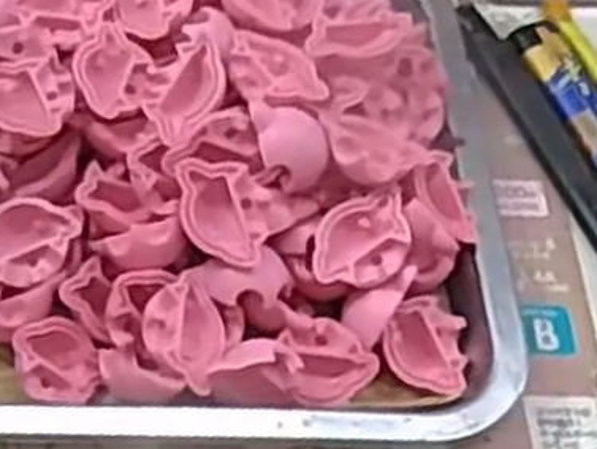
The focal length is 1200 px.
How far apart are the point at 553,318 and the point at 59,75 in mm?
193

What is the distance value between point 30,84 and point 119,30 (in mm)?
39

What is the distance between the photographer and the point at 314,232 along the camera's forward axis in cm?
40.5

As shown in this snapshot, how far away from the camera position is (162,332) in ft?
1.239

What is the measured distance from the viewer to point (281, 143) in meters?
0.397

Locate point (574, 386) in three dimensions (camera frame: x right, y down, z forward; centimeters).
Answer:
(9.2, 5.6, 43.0)

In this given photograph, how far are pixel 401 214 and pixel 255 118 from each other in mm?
57

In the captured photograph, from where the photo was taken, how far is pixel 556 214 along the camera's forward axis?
0.470m

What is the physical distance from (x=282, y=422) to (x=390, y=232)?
0.237ft

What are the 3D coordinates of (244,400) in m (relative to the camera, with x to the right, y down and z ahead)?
(-0.017, 0.056, 0.385)

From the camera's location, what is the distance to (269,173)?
0.394 meters

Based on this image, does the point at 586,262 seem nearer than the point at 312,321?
No

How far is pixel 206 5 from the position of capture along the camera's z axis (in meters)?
0.423

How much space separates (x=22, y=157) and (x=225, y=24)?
0.083 m

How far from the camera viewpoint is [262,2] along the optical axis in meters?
0.426

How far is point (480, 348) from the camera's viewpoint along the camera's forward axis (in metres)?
0.416

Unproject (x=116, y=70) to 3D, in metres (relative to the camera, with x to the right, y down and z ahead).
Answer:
(-0.062, -0.052, 0.407)

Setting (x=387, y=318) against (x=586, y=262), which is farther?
(x=586, y=262)

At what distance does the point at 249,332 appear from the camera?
0.400 m

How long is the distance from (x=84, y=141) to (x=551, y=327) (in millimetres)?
176
